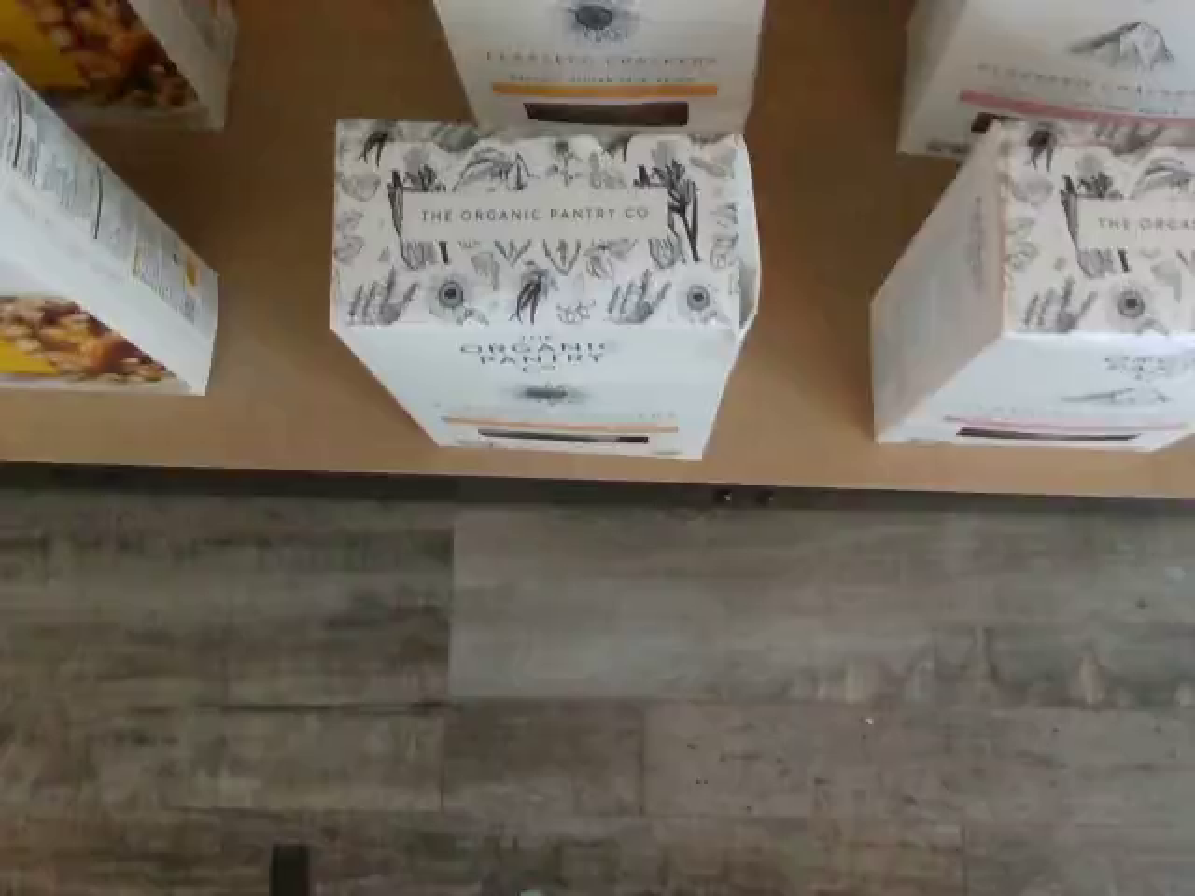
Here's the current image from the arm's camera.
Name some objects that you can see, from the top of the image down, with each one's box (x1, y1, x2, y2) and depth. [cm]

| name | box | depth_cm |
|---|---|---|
| white cracker box | [437, 0, 766, 133] | 44.6 |
| white cracker box | [900, 0, 1195, 157] | 42.7 |
| white cracker box | [332, 121, 760, 459] | 32.2 |
| white cracker box | [872, 125, 1195, 452] | 32.3 |

